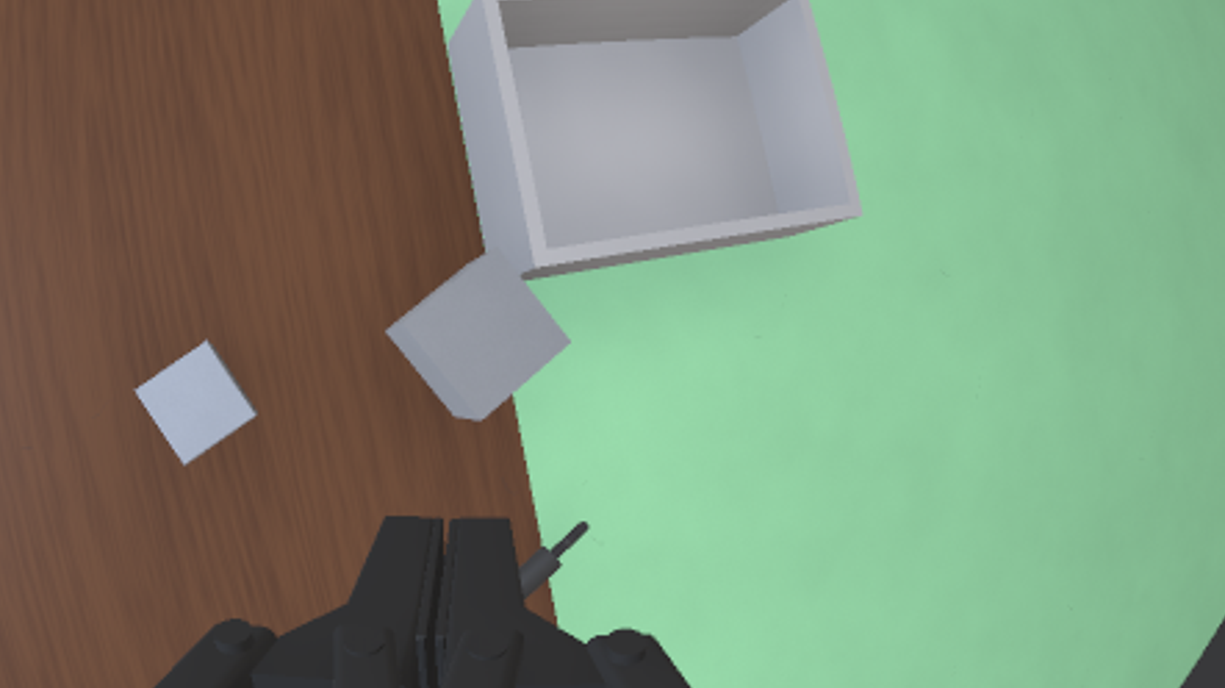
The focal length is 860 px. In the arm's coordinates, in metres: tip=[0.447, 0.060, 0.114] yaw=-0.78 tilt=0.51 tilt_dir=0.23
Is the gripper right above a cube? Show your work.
Cube: at (478, 337)
Going straight down, the gripper lands at: (361, 488)
Gap right in the picture ≈ 0.026 m
Gap up in the picture ≈ 0.042 m
Picture right, in the arm's axes = (cos(yaw), sin(yaw)) = (cos(-0.78), sin(-0.78)) = (0.711, -0.703)
Picture up, in the arm's axes = (-sin(yaw), cos(yaw)) = (0.703, 0.711)
Move = gap right × picture right + gap up × picture up = 0.026 × (0.711, -0.703) + 0.042 × (0.703, 0.711) = (0.048, 0.012) m
New position = tip + move = (0.447, 0.060) + (0.048, 0.012) = (0.495, 0.072) m
Distance to move = √(0.048² + 0.012²) = 0.049 m
Lined up (within 0.02 m)? 0.049 ≥ 0.02, so no
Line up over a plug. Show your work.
Plug: at (547, 561)
Going straight down, the gripper lands at: (361, 488)
Gap right in the picture ≈ 0.053 m
Gap up in the picture ≈ -0.022 m
Picture right, in the arm's axes = (cos(yaw), sin(yaw)) = (cos(-0.78), sin(-0.78)) = (0.711, -0.703)
Picture up, in the arm's axes = (-sin(yaw), cos(yaw)) = (0.703, 0.711)
Move = gap right × picture right + gap up × picture up = 0.053 × (0.711, -0.703) + (-0.022) × (0.703, 0.711) = (0.022, -0.053) m
New position = tip + move = (0.447, 0.060) + (0.022, -0.053) = (0.469, 0.007) m
Distance to move = √(0.022² + (-0.053)²) = 0.057 m
Lined up already (within 0.02 m)? 0.057 ≥ 0.02, so no
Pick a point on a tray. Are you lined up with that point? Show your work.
Tray: at (647, 120)
Going straight down, the gripper lands at: (361, 488)
Gap right in the picture ≈ 0.090 m
Gap up in the picture ≈ 0.114 m
Picture right, in the arm's axes = (cos(yaw), sin(yaw)) = (cos(-0.78), sin(-0.78)) = (0.711, -0.703)
Picture up, in the arm's axes = (-sin(yaw), cos(yaw)) = (0.703, 0.711)
Move = gap right × picture right + gap up × picture up = 0.090 × (0.711, -0.703) + 0.114 × (0.703, 0.711) = (0.144, 0.018) m
New position = tip + move = (0.447, 0.060) + (0.144, 0.018) = (0.591, 0.078) m
Distance to move = √(0.144² + 0.018²) = 0.145 m
Lined up (within 0.02 m)? 0.145 ≥ 0.02, so no
